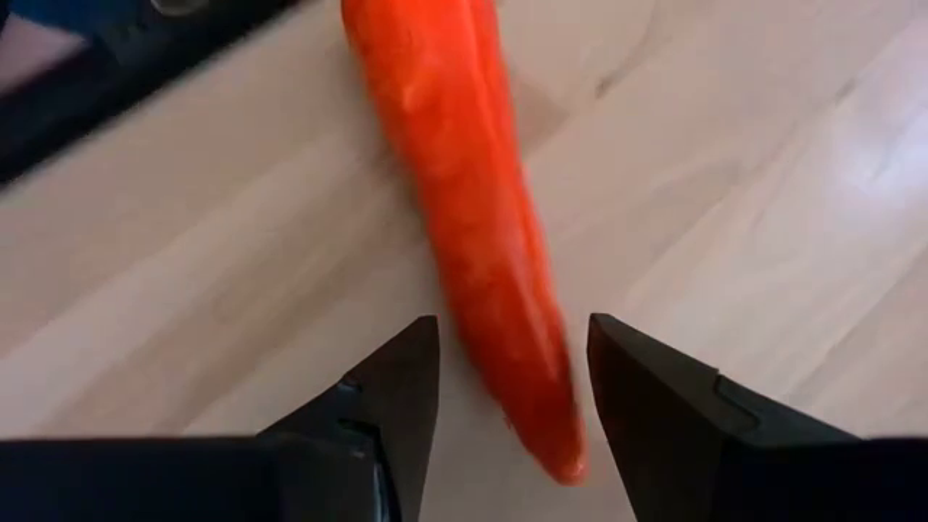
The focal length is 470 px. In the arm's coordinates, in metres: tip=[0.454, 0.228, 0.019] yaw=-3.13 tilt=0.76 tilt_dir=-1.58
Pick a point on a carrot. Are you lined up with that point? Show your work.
Carrot: pixel (424, 41)
Spot straight below the gripper: (507, 341)
Offset right in the picture ≈ -0.019 m
Offset up in the picture ≈ 0.066 m
Picture right, in the arm's axes = (cos(yaw), sin(yaw)) = (cos(-3.13), sin(-3.13)) = (-1.000, -0.012)
Picture up, in the arm's axes = (-sin(yaw), cos(yaw)) = (0.012, -1.000)
Move = offset right × picture right + offset up × picture up = -0.019 × (-1.000, -0.012) + 0.066 × (0.012, -1.000) = (0.020, -0.066) m
Goal = tip + move = (0.454, 0.228) + (0.020, -0.066) = (0.474, 0.162) m
Length of the move = √(0.020² + (-0.066)²) = 0.069 m
Lined up (within 0.02 m)? 0.069 ≥ 0.02, so no
